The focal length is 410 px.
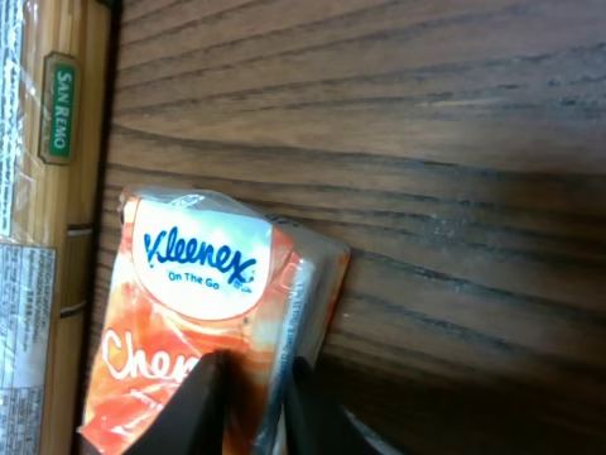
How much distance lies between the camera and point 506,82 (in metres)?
0.08

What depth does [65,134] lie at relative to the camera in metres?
0.12

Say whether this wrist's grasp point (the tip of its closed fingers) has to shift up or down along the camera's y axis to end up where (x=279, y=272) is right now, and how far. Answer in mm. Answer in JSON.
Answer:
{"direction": "up", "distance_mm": 25}

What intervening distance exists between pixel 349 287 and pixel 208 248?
0.111ft

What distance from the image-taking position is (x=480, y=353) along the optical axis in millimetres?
85

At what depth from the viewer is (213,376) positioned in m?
0.08

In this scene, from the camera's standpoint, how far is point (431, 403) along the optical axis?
0.09m

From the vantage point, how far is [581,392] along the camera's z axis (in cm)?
7.8

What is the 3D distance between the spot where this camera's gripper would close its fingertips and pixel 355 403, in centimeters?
2.4

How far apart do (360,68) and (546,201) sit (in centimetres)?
4.6

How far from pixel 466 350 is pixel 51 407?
13.5 cm

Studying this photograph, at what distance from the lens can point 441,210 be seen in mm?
87

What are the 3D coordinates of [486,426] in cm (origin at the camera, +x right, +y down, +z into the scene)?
(3.6, 3.9, 8.5)

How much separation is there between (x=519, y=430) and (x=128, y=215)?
0.10 metres

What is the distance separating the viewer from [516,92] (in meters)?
0.08

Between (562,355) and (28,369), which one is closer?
(562,355)

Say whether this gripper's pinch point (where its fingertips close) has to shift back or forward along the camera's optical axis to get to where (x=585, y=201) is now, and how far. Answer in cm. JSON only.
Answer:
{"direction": "back", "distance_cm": 1.8}

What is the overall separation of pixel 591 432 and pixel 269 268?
65 mm

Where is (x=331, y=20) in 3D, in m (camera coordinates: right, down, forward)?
(0.006, -0.049, 0.097)

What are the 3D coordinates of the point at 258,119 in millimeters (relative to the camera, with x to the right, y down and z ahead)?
(-12, -28, 107)

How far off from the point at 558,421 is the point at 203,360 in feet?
0.22

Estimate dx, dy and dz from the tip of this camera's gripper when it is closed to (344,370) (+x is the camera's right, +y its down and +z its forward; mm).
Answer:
(20, -1, 4)

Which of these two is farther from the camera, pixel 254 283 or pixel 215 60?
pixel 215 60

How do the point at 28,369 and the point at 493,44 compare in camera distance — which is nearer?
the point at 493,44

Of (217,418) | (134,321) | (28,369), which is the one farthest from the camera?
(28,369)

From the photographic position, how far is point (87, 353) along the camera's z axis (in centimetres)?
14.4

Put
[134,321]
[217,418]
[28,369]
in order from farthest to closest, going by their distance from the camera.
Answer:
[28,369], [134,321], [217,418]
